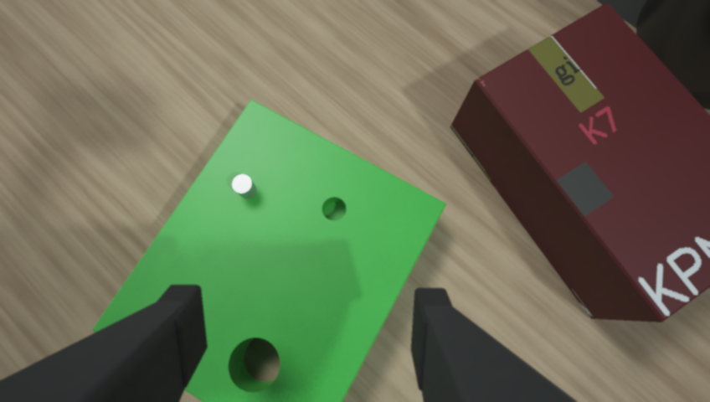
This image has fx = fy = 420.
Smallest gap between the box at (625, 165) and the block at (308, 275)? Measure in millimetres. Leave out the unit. 29
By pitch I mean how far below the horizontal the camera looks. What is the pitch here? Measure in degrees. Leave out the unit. 76
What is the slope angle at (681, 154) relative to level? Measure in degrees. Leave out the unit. 0
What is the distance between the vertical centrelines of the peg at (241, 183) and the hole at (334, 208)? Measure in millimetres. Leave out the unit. 35
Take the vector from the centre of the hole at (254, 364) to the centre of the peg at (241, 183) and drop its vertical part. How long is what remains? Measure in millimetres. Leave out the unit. 64
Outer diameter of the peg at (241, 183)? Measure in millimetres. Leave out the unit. 7
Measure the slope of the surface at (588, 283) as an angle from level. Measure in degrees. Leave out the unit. 90
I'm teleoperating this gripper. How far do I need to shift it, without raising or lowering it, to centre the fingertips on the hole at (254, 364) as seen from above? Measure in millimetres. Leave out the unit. 29
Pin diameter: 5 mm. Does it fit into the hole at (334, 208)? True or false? True
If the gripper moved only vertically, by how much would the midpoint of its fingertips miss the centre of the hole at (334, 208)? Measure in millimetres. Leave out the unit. 40
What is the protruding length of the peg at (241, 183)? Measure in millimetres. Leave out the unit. 9
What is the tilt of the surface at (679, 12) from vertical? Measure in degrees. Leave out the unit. 7
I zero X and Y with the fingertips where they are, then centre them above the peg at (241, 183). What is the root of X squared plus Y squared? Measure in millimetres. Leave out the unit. 56
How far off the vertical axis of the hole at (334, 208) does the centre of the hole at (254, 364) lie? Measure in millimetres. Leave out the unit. 63
